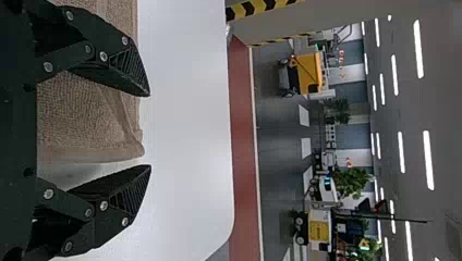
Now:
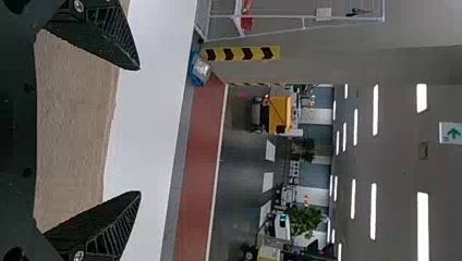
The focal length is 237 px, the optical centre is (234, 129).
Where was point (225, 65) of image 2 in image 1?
[246, 23]
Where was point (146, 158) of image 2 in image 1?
[196, 55]
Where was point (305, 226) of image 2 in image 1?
[352, 187]
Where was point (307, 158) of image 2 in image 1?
[343, 119]
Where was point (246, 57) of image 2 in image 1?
[268, 6]
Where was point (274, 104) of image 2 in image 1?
[301, 64]
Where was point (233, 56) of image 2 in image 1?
[254, 8]
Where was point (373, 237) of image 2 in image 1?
[431, 187]
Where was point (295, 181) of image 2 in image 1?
[333, 145]
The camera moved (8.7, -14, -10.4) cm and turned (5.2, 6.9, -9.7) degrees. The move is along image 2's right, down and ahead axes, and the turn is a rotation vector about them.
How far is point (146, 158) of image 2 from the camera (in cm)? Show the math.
Same point in image 1: (196, 55)
Lens distortion: small
With the camera's turn undone = (196, 55) rotated by (-5.2, -6.9, 9.7) degrees = (179, 69)
Disparity in y = 69 - 158 = -89 px
Pixels from centre = 69 - 129 = -60 px
Depth = (focal length * move down - pixels from centre * move ahead) / disparity = (237 * (-14) - (-60) * (-10.4)) / (-89) = (-3318 - 624) / (-89) = -3942 / (-89) = 44.3 cm
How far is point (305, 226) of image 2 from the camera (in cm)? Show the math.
Same point in image 1: (352, 187)
Lens distortion: small
With the camera's turn undone = (352, 187) rotated by (-5.2, -6.9, 9.7) degrees = (308, 223)
Disparity in x = 308 - 305 = 3 px, too small to triangulate
Depth by eye ~ 821.0 cm
